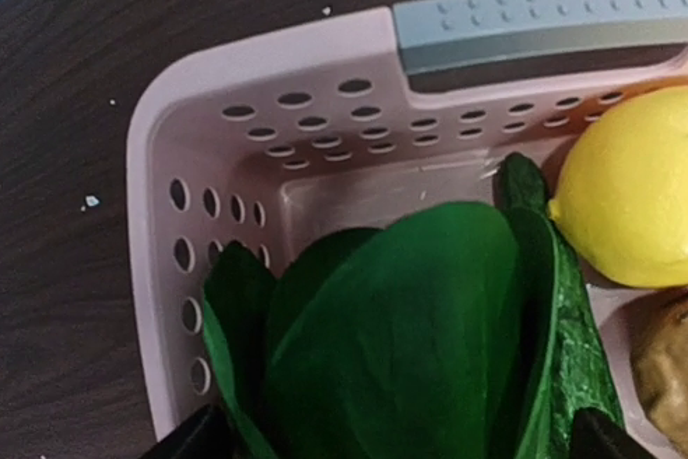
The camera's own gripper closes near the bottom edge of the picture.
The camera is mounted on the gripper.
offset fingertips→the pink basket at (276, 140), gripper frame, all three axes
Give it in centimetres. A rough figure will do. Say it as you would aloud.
four centimetres left; five centimetres up; six centimetres forward

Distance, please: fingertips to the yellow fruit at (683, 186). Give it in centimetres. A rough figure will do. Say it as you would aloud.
nine centimetres

